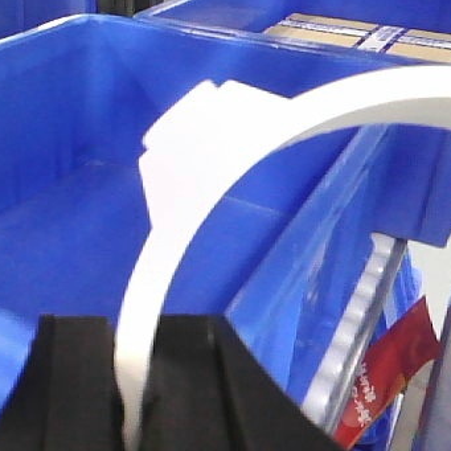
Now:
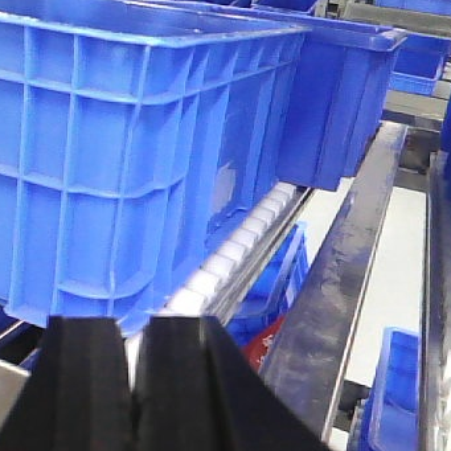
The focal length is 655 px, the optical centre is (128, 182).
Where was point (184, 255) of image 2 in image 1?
hidden
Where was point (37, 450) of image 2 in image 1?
on the gripper
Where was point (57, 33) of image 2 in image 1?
hidden
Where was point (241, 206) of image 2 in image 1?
[327, 314]
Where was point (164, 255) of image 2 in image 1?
out of view
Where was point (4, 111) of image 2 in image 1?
hidden
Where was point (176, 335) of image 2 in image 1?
on the gripper
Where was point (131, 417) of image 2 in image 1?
on the gripper
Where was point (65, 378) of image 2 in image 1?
on the gripper
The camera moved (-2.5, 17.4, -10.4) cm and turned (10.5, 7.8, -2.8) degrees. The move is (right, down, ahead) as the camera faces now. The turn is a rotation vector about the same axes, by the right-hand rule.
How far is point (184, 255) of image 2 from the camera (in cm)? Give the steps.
Match in image 1: hidden, so can't triangulate
Depth ≈ 45.9 cm
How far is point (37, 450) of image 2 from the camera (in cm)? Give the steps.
Match in image 1: it moves with the camera, so can't triangulate
Depth ≈ 7.8 cm
